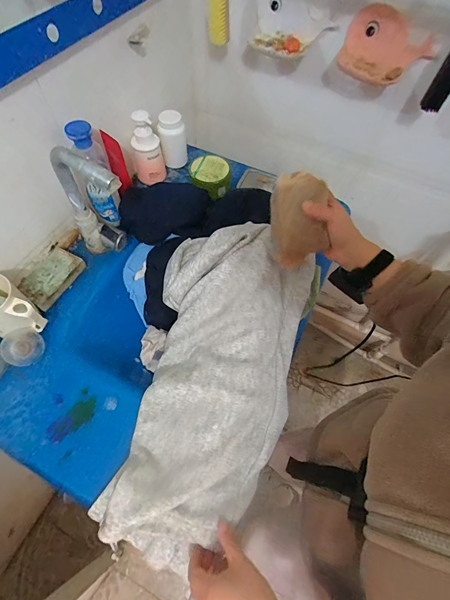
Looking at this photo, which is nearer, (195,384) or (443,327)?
(443,327)

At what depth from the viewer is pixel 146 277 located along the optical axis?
0.662m

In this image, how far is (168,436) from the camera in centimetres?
46.5

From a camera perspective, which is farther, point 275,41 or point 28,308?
point 275,41

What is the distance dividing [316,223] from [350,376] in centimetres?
105.6

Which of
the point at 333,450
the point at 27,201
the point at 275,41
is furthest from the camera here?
the point at 275,41

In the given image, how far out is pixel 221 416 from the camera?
46.8cm

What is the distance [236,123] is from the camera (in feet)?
2.892

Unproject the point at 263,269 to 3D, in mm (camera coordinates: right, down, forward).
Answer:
(69, -54, 542)

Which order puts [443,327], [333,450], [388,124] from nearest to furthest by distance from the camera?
[443,327] → [333,450] → [388,124]

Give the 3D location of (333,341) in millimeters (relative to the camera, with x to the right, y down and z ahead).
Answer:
(467, 178, 1302)

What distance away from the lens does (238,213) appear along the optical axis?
685 millimetres

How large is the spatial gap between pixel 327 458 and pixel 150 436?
27.3cm

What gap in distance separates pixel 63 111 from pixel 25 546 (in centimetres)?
74.7

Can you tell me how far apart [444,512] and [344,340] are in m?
1.140

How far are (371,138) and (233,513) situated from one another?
2.664 feet

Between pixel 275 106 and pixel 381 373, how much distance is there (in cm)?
108.4

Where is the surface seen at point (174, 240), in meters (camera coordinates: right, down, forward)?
(-0.115, -0.135, 0.691)

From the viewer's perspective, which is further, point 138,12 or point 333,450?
point 138,12

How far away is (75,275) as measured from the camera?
0.602 m

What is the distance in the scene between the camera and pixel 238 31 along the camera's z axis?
632mm

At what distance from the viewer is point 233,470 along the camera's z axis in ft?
1.434

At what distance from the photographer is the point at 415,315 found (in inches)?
16.79
